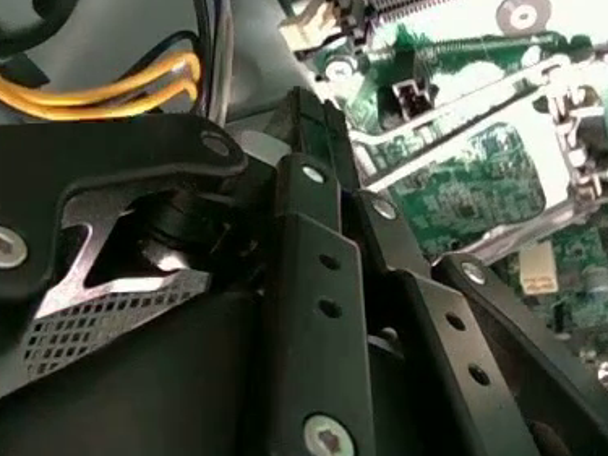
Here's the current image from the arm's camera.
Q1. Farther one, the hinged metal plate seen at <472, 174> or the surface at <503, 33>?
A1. hinged metal plate seen at <472, 174>

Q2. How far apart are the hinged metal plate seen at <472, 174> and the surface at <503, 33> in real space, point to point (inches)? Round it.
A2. 2

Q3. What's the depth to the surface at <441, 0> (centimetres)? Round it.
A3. 13

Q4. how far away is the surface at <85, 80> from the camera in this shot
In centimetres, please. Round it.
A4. 19

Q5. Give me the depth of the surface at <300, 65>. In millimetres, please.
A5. 173

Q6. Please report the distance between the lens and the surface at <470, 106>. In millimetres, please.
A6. 164

